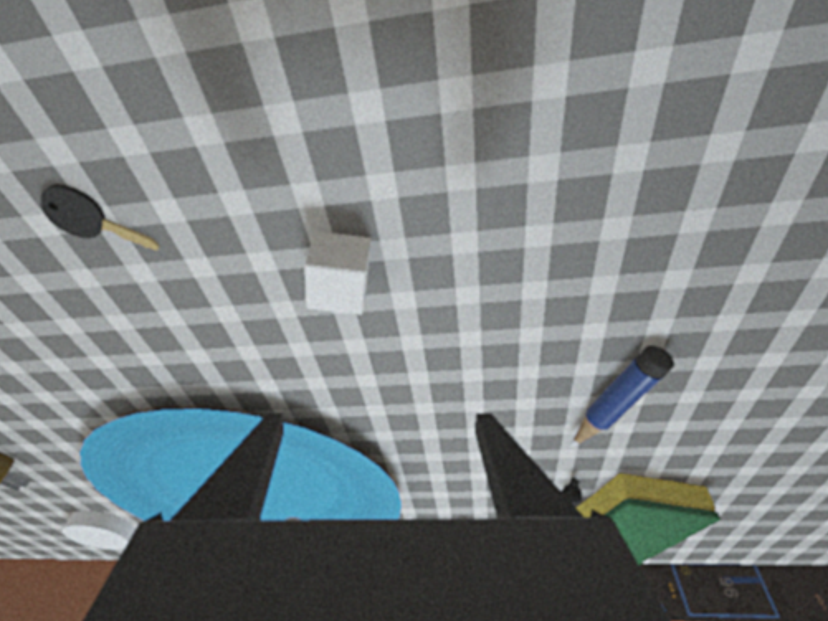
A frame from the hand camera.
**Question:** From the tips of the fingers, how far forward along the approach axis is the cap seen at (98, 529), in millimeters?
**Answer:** Estimated 185 mm.

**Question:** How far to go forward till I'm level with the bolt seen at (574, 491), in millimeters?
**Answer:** About 118 mm along the axis.

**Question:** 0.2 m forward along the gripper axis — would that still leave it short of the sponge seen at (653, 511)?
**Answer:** Nope.

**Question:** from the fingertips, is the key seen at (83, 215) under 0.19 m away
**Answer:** Yep.

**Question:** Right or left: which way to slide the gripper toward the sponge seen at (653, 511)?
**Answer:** That's right.

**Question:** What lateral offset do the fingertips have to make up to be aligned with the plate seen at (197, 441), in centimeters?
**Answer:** Best guess: 12.7 cm to the left.

